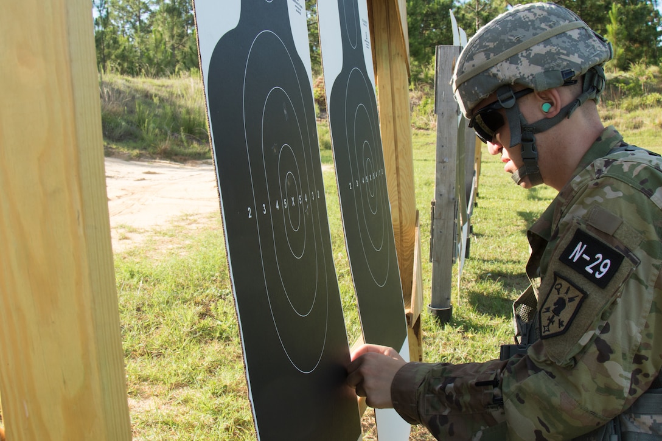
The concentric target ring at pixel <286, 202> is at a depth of 1.2 m.
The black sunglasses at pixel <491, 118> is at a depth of 1.3 m.
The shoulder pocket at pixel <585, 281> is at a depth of 1.2 m.
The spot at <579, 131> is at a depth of 1.3 m.
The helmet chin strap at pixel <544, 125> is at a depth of 1.3 m.
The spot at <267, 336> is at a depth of 1.1 m.
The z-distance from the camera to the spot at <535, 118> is 1.3 m.
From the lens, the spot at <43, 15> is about 0.8 m away.
